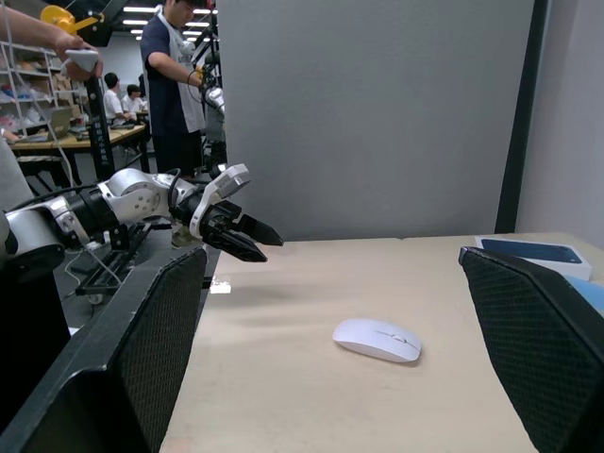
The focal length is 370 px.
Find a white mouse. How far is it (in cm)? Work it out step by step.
Position in the image: (382, 340)
Opposite edges: (336, 328), (420, 349)
Apparent span = sqrt((420 - 336)**2 + (349 - 328)**2) = 87 px
Real span ~ 10.7 cm
Depth = focal length * real span / apparent span = 370 * 10.7 / 87 = 45.5 cm
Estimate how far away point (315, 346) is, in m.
0.466
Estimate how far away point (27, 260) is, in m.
0.386
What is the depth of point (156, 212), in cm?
49.9
